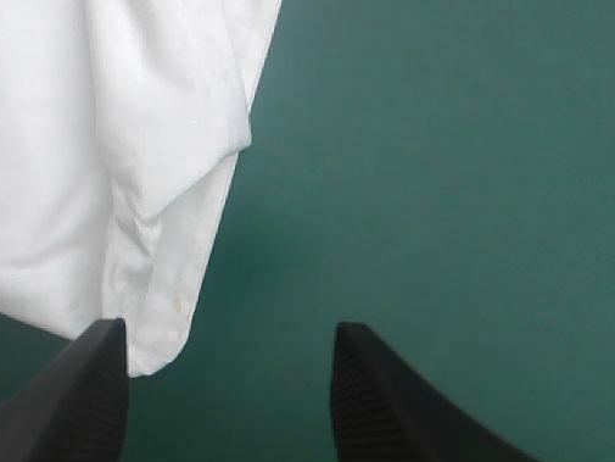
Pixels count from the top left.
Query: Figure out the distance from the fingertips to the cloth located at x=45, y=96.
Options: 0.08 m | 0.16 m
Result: 0.16 m
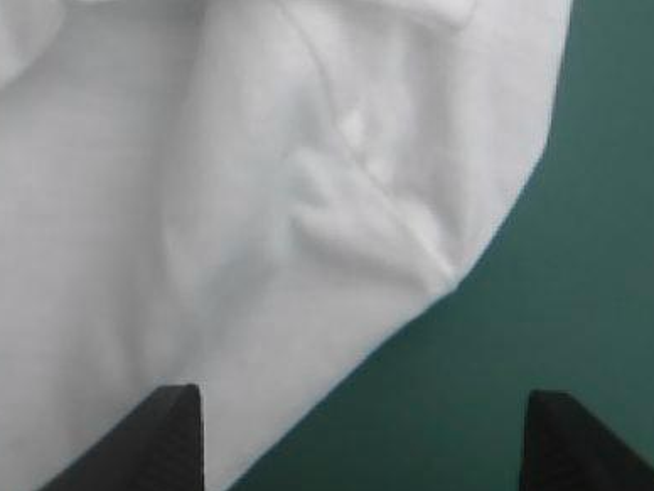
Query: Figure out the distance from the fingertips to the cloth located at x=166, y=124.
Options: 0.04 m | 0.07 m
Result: 0.07 m
